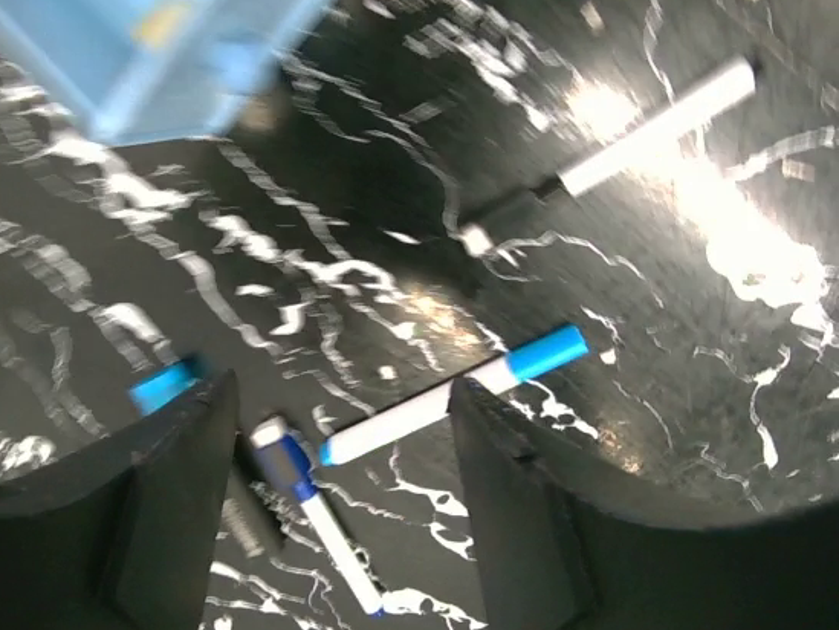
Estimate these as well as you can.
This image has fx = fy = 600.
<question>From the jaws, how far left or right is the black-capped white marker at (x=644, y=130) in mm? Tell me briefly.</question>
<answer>Should be 104mm to the right.</answer>
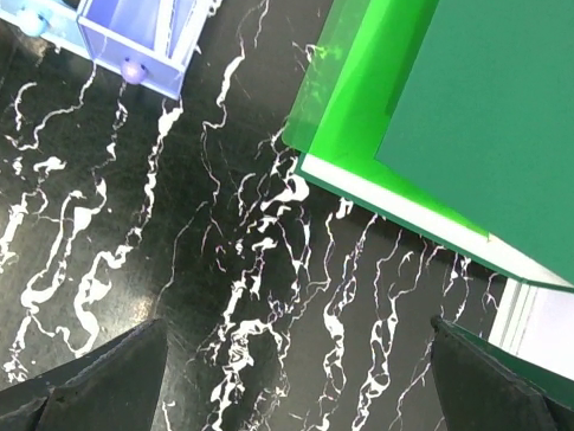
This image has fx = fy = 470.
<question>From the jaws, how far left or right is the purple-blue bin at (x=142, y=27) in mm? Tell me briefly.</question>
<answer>Should be 130mm to the left.</answer>
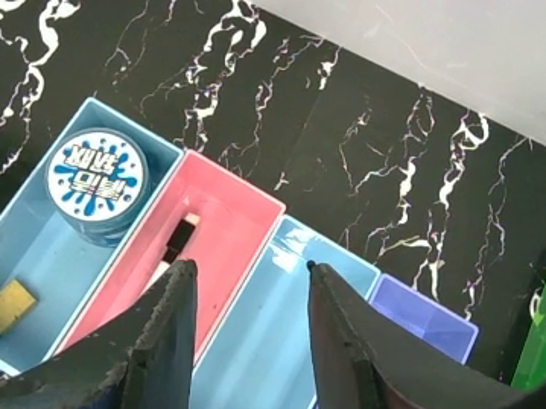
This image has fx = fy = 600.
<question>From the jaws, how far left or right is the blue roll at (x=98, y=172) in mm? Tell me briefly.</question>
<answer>Should be 96mm to the left.</answer>
